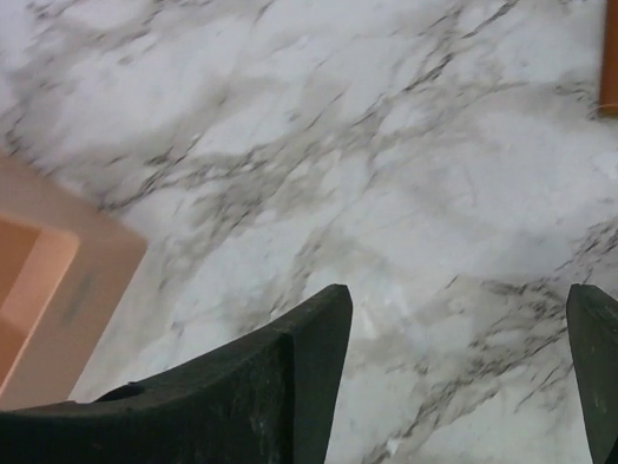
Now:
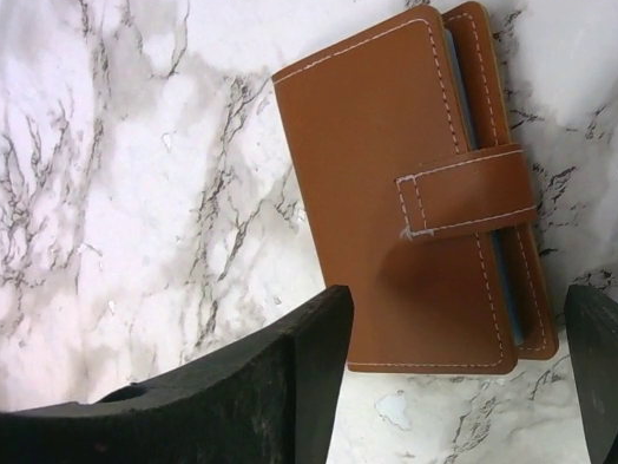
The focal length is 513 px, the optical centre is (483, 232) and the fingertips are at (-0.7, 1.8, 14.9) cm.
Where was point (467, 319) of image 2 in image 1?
out of view
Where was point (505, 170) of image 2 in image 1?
out of view
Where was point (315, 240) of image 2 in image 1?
[608, 15]
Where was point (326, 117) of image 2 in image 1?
out of view
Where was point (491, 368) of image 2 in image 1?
out of view
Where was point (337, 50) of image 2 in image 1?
out of view
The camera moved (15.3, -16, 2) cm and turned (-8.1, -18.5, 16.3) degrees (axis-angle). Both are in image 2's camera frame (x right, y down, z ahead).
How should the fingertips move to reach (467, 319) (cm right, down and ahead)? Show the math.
Match in image 1: out of view, so can't triangulate
Estimated depth ≈ 14.8 cm
Right of the camera = (x - centre x) · depth / focal length = (467 - 483) · 14.8 / 513 = -0.5 cm
Down from the camera = (y - centre y) · depth / focal length = (319 - 232) · 14.8 / 513 = 2.5 cm
Offset = (right, down, depth) - fingertips = (-0.5, 2.5, 14.8) - (-0.7, 1.8, 14.9) = (0.2, 0.7, -0.1) cm
If I closed now, would that point be between the fingertips? yes
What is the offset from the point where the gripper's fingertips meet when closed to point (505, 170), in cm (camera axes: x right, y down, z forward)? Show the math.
Match in image 1: out of view, so can't triangulate
Estimated depth ≈ 13.7 cm
Right of the camera = (x - centre x) · depth / focal length = (505 - 483) · 13.7 / 513 = 0.6 cm
Down from the camera = (y - centre y) · depth / focal length = (170 - 232) · 13.7 / 513 = -1.7 cm
Offset = (right, down, depth) - fingertips = (0.6, -1.7, 13.7) - (-0.7, 1.8, 14.9) = (1.3, -3.5, -1.2) cm
If I closed now, would that point be between the fingertips? no
